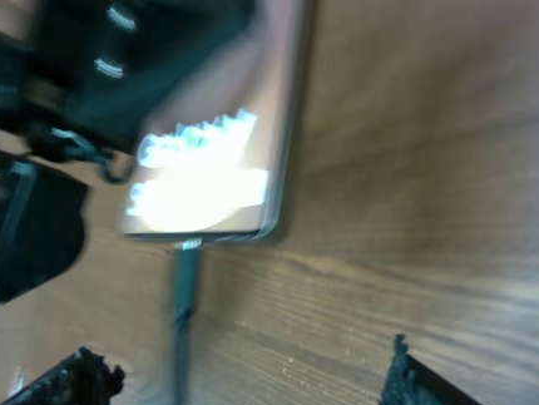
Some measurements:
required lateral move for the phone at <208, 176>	left
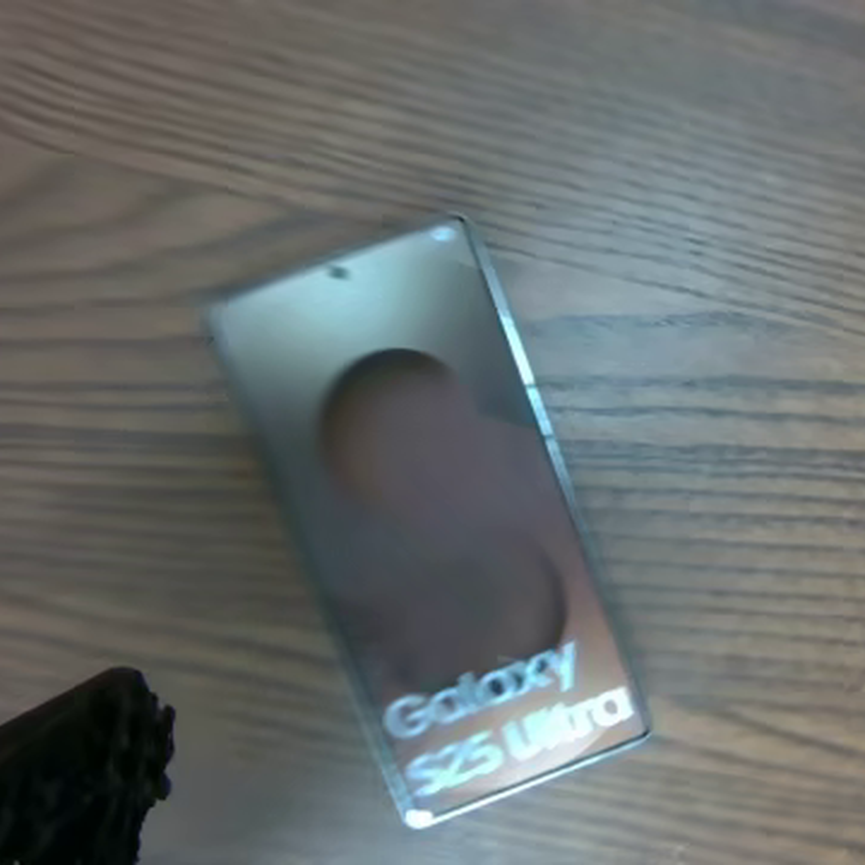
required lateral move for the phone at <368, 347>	left
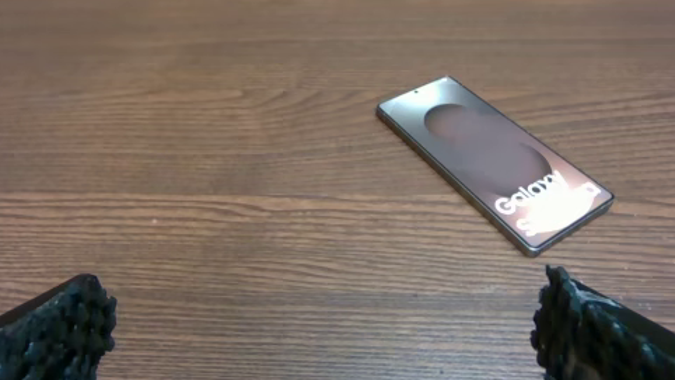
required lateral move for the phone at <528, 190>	right
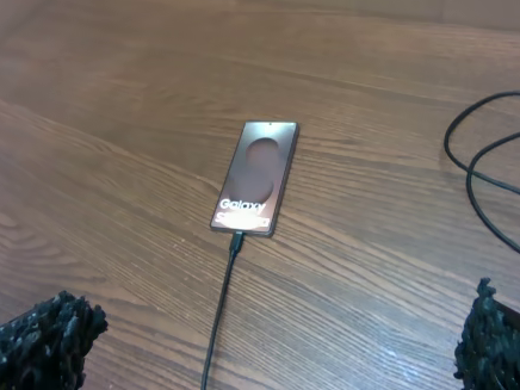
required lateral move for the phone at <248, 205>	left
